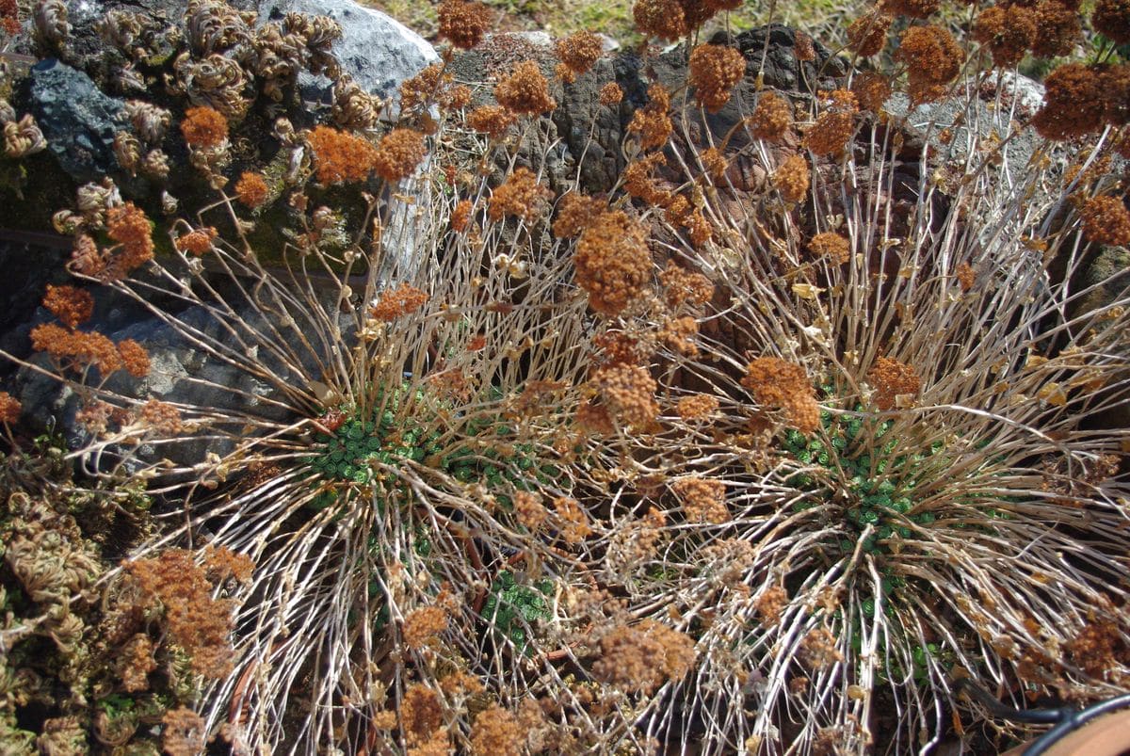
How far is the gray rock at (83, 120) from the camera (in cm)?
82.1
